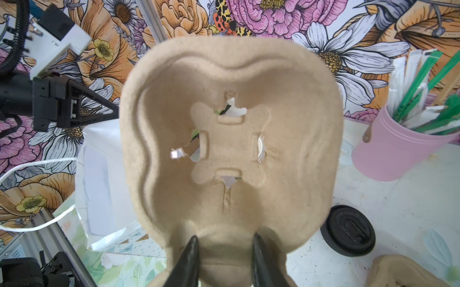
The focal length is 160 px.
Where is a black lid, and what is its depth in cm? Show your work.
Position in the image: (347, 230)
Opposite edges: (339, 252), (360, 212)
Span in the image = √((360 − 339)² + (252 − 212)²) = 45 px
True span ≈ 8.9 cm
Depth = focal length × true span ÷ span in the image = 160 × 8.9 ÷ 45 = 31.6 cm
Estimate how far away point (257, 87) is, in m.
0.085
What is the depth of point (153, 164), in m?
0.082
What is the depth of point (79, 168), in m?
0.249
